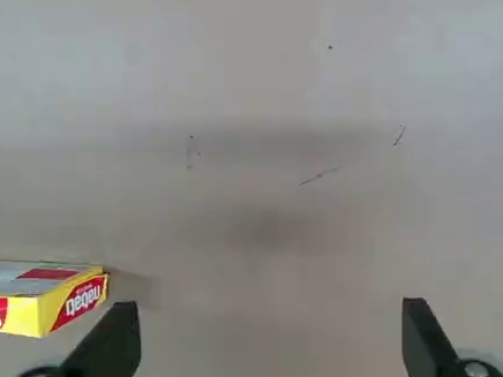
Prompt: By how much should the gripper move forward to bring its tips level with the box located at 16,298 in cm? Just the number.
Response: 21

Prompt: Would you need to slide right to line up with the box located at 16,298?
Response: no

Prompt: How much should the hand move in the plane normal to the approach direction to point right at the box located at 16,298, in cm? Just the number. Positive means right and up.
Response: [-24, -10]

